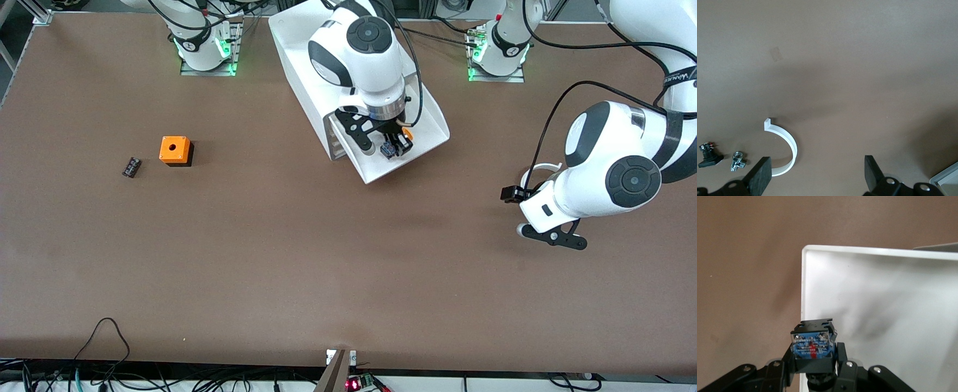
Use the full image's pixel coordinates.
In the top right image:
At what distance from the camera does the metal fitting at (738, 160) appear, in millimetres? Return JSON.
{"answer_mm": 445}
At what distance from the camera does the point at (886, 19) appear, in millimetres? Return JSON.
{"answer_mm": 333}
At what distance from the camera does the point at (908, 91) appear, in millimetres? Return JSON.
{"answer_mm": 384}
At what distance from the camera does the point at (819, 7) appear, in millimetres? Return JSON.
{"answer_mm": 326}
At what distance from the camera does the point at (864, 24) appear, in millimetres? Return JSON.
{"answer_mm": 336}
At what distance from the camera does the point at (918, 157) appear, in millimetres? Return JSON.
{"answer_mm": 450}
